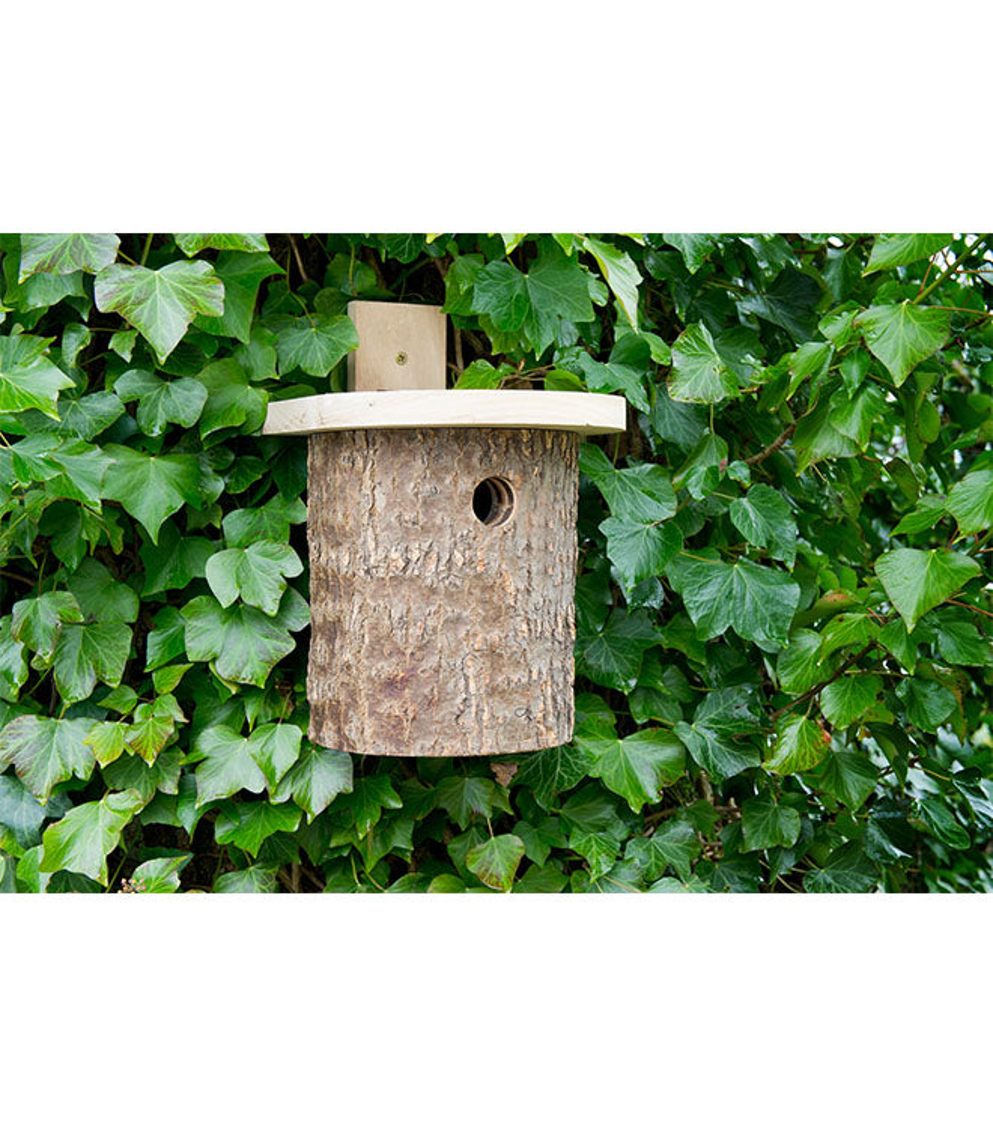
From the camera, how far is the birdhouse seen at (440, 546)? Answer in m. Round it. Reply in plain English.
That's 0.85 m.
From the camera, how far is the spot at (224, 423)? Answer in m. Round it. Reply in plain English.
That's 0.91 m.
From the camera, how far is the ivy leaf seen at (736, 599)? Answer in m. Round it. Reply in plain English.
That's 0.95 m.
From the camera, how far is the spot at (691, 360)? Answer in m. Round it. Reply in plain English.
That's 0.94 m.
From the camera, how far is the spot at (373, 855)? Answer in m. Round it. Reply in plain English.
That's 0.98 m.
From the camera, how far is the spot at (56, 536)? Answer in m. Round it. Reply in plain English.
That's 0.94 m.
